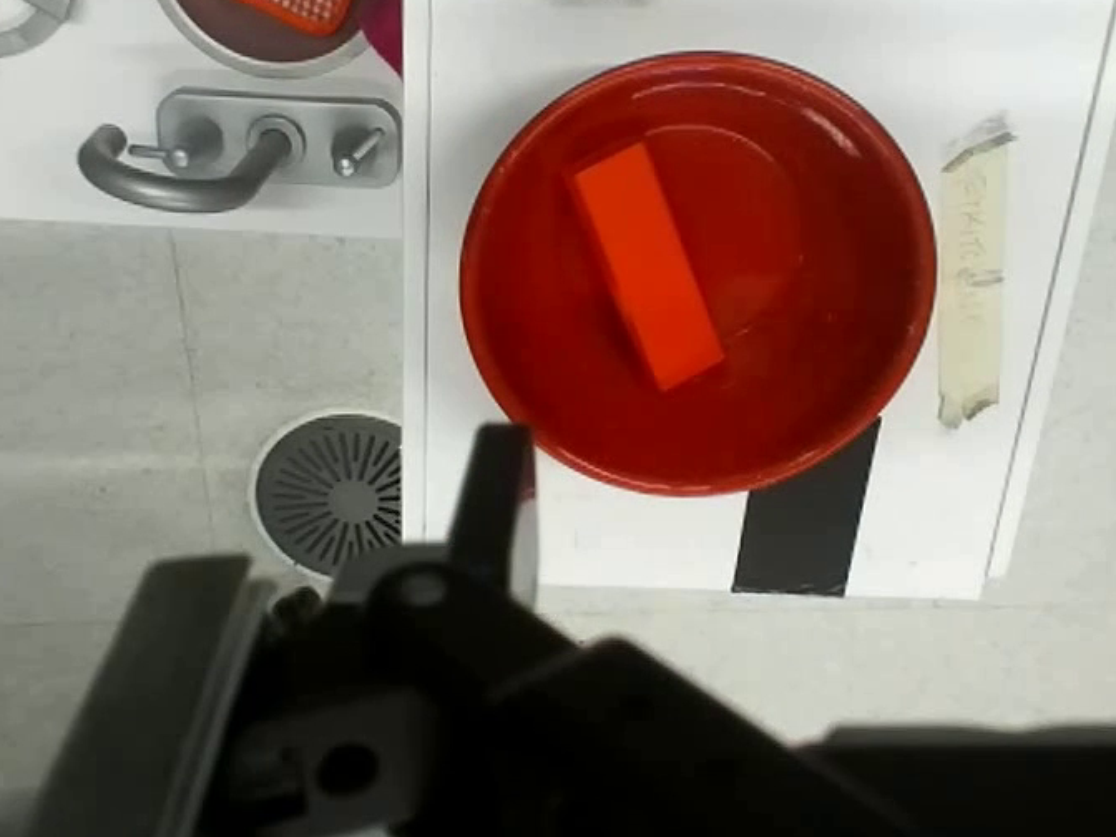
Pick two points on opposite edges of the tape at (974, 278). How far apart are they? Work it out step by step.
Real span ≈ 11.9 cm
Edge pixels: (961, 425), (979, 126)
Span in the image = √((979 - 961)² + (425 - 126)²) = 300 px
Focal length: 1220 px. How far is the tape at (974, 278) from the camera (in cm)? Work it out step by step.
Depth = focal length × real span / span in the image = 1220 × 11.9 / 300 = 48.4 cm
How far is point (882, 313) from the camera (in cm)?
41.8
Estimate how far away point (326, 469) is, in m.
1.407
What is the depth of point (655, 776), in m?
0.084
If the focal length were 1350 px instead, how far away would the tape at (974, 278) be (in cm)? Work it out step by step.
Depth = focal length × real span / span in the image = 1350 × 11.9 / 300 = 53.5 cm
